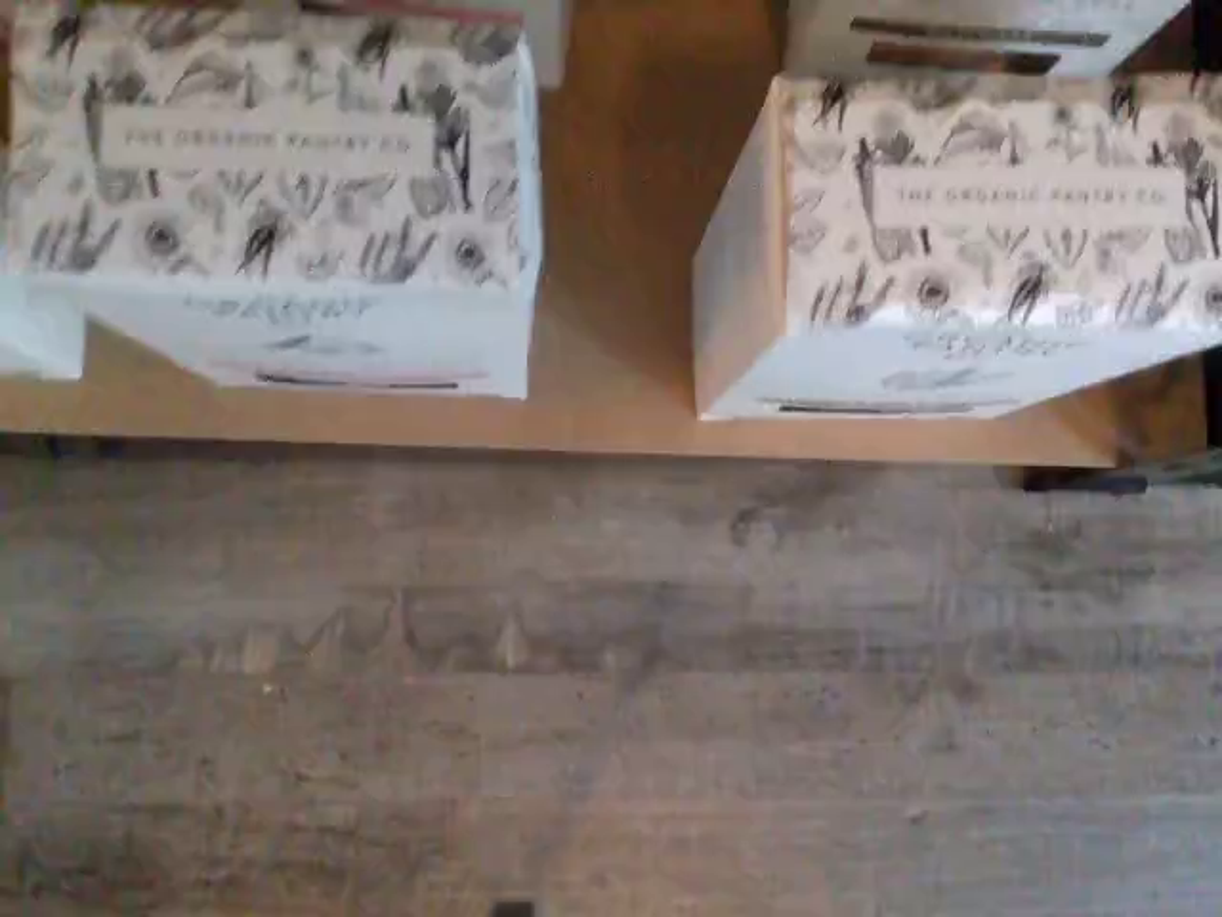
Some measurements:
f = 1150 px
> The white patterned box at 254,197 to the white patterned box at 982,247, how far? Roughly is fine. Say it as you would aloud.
seventeen centimetres
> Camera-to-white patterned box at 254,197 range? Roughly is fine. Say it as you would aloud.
twenty-seven centimetres
